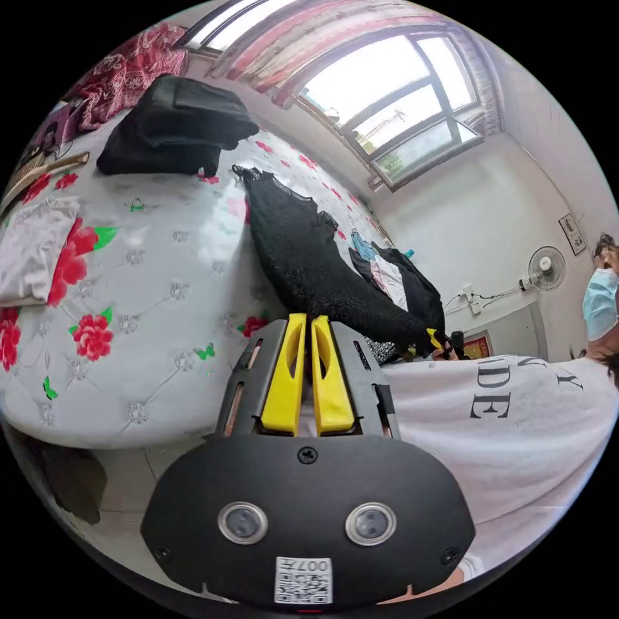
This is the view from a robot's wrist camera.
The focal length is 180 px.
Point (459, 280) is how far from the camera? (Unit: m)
1.797m
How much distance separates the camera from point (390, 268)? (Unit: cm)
125.1cm
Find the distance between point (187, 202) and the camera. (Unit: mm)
426mm
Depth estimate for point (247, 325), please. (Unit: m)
0.451m
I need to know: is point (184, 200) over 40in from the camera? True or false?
false
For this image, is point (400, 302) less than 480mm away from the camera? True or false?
false
